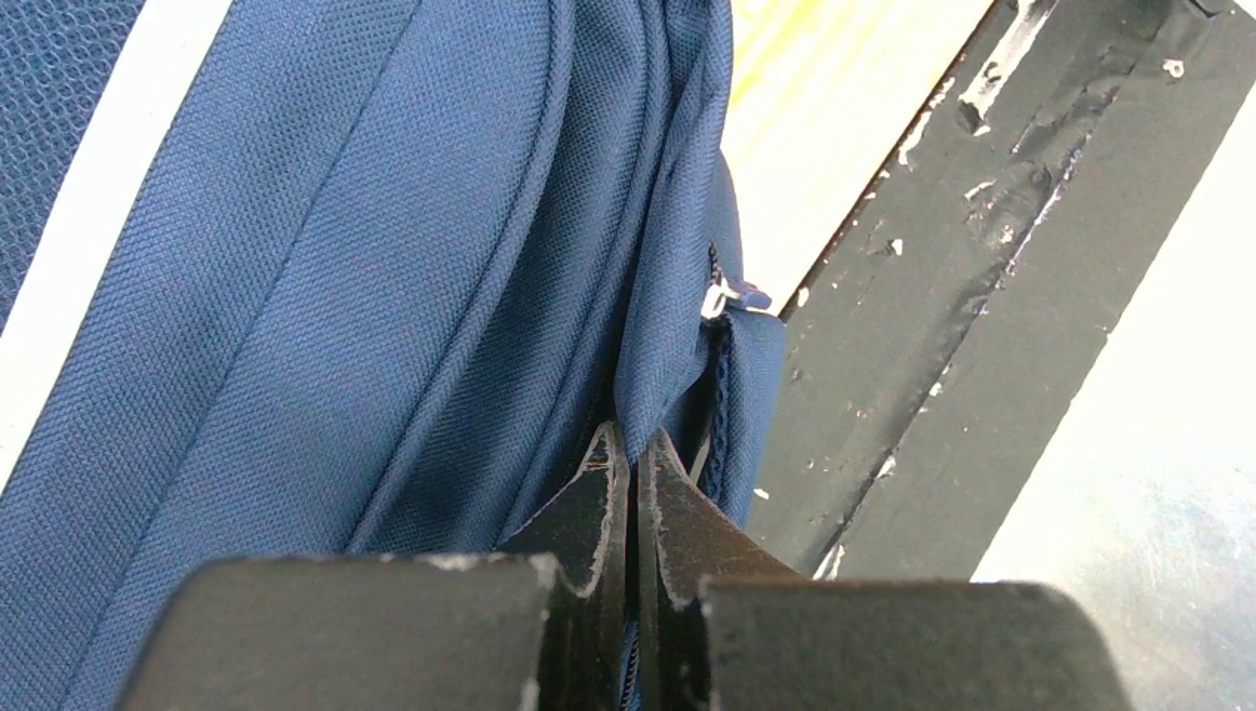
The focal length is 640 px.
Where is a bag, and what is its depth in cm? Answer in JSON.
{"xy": [425, 259], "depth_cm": 11.3}
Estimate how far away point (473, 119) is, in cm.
11.1
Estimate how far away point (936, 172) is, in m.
0.245
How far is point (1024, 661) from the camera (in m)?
0.031
